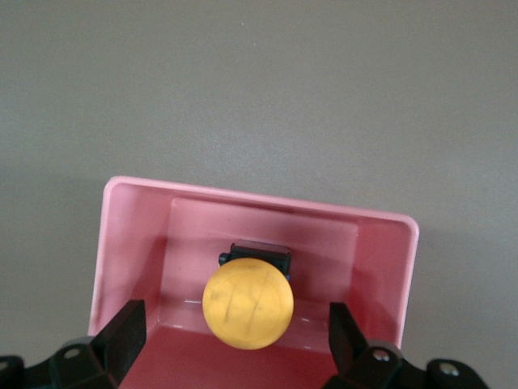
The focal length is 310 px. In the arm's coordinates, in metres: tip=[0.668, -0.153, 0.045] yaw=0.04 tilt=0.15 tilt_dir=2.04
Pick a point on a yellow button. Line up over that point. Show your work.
Yellow button: at (247, 295)
Where the gripper would land: (240, 309)
Error right in the picture ~ 0.008 m
Error up in the picture ~ 0.018 m
Picture right, in the arm's axes = (cos(yaw), sin(yaw)) = (cos(0.04), sin(0.04)) = (0.999, 0.040)
Picture up, in the arm's axes = (-sin(yaw), cos(yaw)) = (-0.040, 0.999)
Move = error right * picture right + error up * picture up = 0.008 * (0.999, 0.040) + 0.018 * (-0.040, 0.999) = (0.007, 0.018) m
Goal = tip + move = (0.668, -0.153) + (0.007, 0.018) = (0.675, -0.135) m
Distance to move = sqrt(0.007**2 + 0.018**2) = 0.019 m
Lined up before moving (within 0.02 m)? 0.019 < 0.02, so yes
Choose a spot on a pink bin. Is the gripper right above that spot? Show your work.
Pink bin: at (166, 231)
Where the gripper would land: (240, 309)
Error right in the picture ~ -0.055 m
Error up in the picture ~ 0.037 m
Picture right, in the arm's axes = (cos(yaw), sin(yaw)) = (cos(0.04), sin(0.04)) = (0.999, 0.040)
Picture up, in the arm's axes = (-sin(yaw), cos(yaw)) = (-0.040, 0.999)
Move = error right * picture right + error up * picture up = -0.055 * (0.999, 0.040) + 0.037 * (-0.040, 0.999) = (-0.056, 0.035) m
Goal = tip + move = (0.668, -0.153) + (-0.056, 0.035) = (0.612, -0.118) m
Distance to move = sqrt((-0.056)**2 + 0.035**2) = 0.066 m
Lined up (within 0.02 m)? 0.066 >= 0.02, so no
